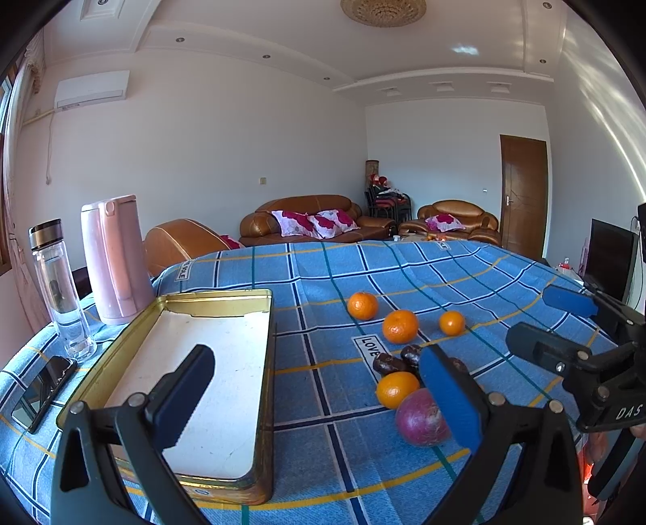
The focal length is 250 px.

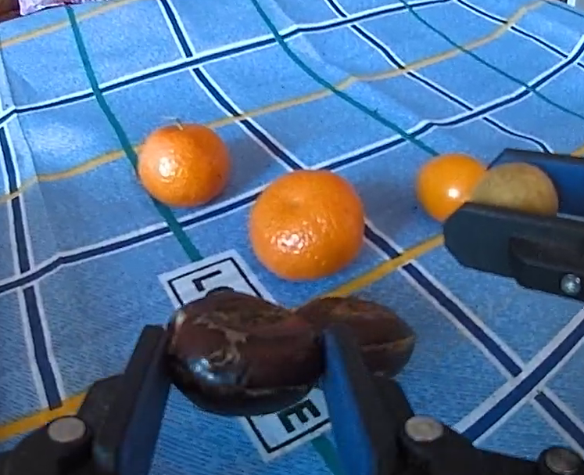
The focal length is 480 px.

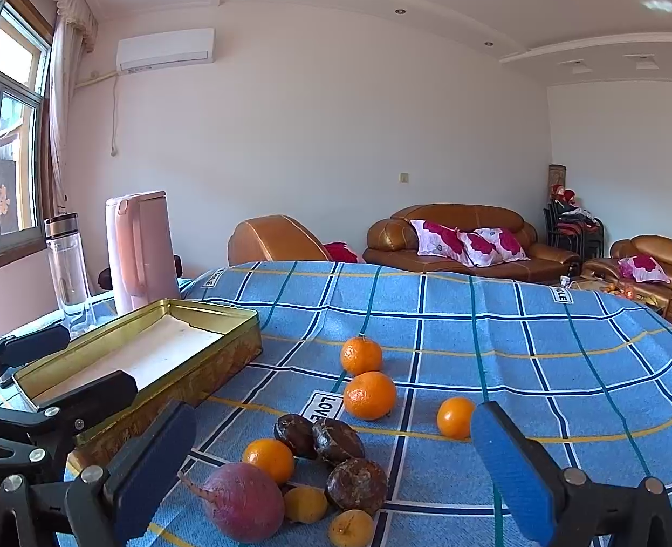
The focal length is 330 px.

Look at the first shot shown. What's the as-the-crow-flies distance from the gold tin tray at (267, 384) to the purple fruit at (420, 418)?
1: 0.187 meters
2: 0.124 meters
2
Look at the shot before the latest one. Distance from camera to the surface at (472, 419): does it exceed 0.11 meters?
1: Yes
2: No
1
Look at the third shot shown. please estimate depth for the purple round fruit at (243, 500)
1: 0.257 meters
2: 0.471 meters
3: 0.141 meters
3
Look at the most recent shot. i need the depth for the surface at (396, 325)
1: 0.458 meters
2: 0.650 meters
1
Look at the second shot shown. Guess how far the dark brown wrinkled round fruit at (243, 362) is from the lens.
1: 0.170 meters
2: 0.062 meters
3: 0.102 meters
3
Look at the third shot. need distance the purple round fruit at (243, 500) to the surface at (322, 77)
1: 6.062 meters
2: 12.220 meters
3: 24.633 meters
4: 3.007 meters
4
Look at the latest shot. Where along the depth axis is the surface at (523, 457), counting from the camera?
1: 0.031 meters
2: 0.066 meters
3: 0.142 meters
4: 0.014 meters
2
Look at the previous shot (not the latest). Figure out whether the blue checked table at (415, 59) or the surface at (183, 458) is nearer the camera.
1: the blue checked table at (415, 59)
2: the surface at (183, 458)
2
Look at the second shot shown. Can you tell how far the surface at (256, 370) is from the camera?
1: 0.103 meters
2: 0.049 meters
1
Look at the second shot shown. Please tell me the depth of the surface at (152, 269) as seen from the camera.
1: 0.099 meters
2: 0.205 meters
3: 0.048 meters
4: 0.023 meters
2
